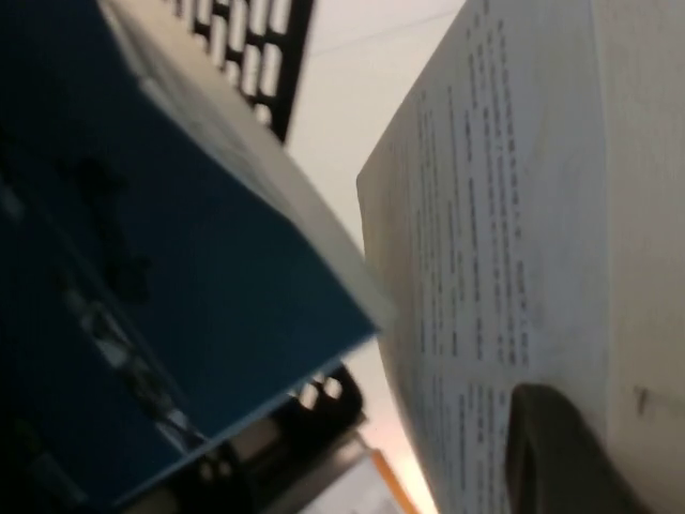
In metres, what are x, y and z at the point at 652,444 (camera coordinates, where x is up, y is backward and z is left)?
(-0.025, -0.094, -0.045)

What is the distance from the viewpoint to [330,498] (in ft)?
1.290

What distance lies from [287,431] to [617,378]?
1.070 ft

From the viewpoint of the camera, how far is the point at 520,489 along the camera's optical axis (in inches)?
4.03

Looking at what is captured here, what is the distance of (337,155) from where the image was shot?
0.618m

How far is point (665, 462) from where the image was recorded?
97mm

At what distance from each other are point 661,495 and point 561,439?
21mm

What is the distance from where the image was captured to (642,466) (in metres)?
0.096

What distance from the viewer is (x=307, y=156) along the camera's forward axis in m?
0.596

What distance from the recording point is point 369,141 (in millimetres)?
651

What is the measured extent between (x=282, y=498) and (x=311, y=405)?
6.1cm

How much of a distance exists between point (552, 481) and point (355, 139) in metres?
0.582

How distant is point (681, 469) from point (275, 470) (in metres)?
0.315

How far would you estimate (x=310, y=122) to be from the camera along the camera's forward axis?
599 mm

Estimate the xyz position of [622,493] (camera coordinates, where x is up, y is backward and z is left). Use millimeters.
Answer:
(-26, -77, -34)

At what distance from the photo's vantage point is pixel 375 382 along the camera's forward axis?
1.763ft

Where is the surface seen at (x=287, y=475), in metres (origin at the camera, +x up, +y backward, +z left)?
(-0.120, -0.383, 0.030)

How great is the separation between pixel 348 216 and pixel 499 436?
47.3 centimetres
